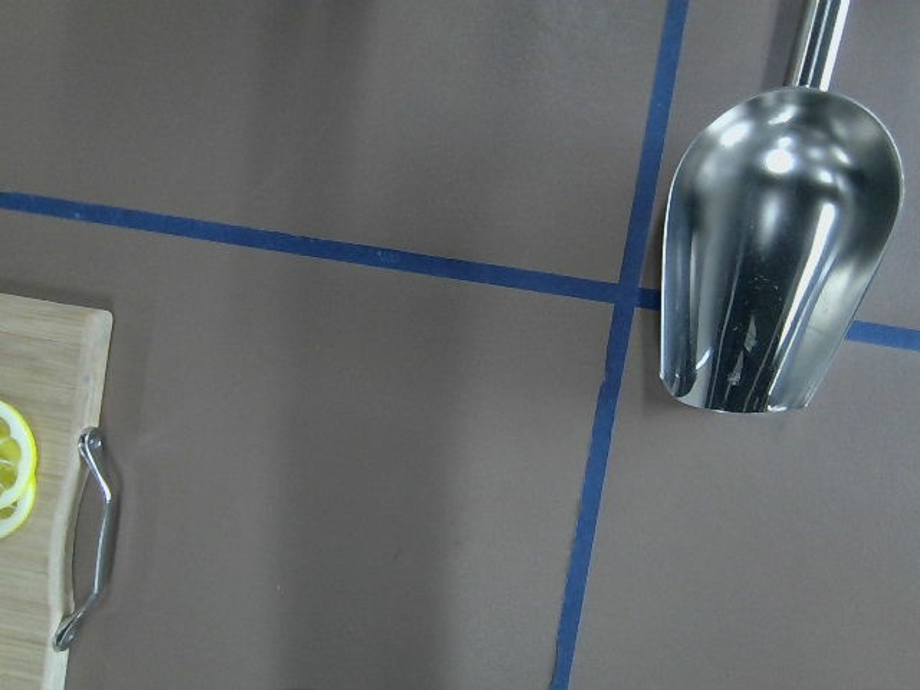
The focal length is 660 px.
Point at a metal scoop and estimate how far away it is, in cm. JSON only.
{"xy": [762, 245], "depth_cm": 30.4}
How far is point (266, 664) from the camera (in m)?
0.352
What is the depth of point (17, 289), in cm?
35.2
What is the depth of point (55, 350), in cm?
33.5
